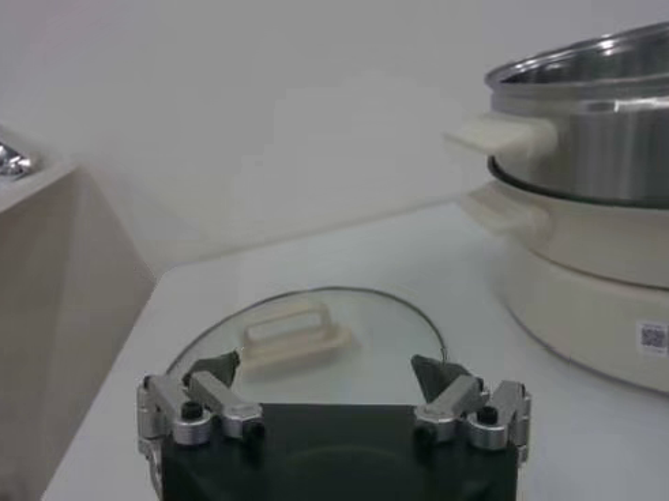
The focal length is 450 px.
Question: Which is closer to the camera if you compare the steamer at (635, 138) and the point at (342, 158)?
Answer: Out of the steamer at (635, 138) and the point at (342, 158), closest to the camera is the steamer at (635, 138).

Question: Which is closer to the camera if you compare the point at (661, 302) and the point at (233, 83)?
Answer: Out of the point at (661, 302) and the point at (233, 83), closest to the camera is the point at (661, 302).

Question: Which is closer to the camera if you compare the point at (365, 270) and the point at (454, 290)?
Answer: Out of the point at (365, 270) and the point at (454, 290), closest to the camera is the point at (454, 290).

Question: what's the real distance the point at (454, 290) to the point at (233, 83)
Answer: The point at (454, 290) and the point at (233, 83) sit about 40.5 centimeters from each other.

